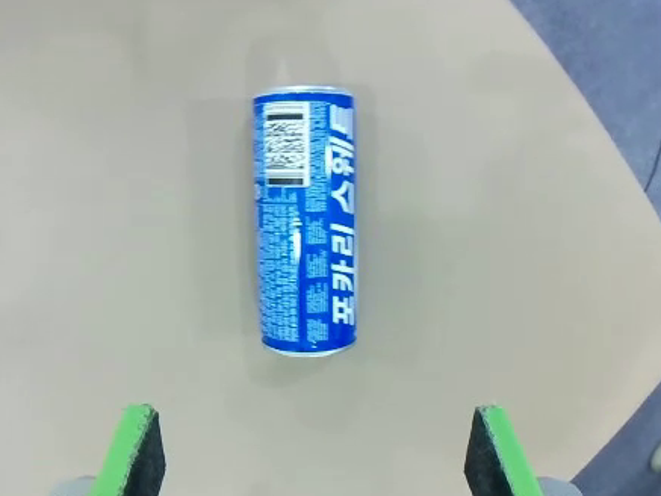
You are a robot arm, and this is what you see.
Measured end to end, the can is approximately 12.9 cm.
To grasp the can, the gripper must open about 4.9 cm.
